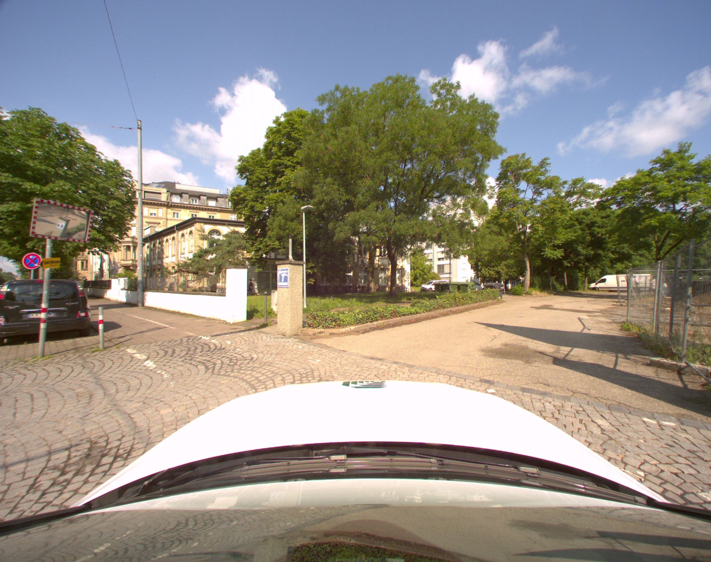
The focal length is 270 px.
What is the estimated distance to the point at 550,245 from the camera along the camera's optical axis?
84.1 feet

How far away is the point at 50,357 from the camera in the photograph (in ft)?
17.1

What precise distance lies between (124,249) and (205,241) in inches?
1238

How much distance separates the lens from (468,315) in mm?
11318

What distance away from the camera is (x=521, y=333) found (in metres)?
7.62

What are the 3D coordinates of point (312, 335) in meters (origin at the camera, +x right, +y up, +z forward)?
(-1.27, -1.46, 7.05)

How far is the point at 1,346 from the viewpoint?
20.2 ft

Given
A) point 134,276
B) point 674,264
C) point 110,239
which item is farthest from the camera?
point 674,264

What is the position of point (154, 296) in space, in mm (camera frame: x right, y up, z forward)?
(-12206, -983, 15794)

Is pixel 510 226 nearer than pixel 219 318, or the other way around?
pixel 219 318

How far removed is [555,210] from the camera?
78.7 feet

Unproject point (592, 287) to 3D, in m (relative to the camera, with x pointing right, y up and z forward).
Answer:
(36.63, -1.19, 42.05)

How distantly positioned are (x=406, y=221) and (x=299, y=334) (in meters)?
9.03

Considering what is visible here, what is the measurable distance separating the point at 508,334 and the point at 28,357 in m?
10.9

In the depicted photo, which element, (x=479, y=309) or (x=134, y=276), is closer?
(x=479, y=309)

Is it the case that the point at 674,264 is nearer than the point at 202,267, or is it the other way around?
the point at 202,267

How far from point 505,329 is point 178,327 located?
10100 mm

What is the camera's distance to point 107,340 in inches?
256

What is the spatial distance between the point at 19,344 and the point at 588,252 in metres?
43.2

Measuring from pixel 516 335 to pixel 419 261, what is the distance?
4460 cm

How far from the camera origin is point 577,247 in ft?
104

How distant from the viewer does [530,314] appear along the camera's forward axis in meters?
12.5

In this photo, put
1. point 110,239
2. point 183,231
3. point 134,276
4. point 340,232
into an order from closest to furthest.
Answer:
point 110,239
point 340,232
point 134,276
point 183,231
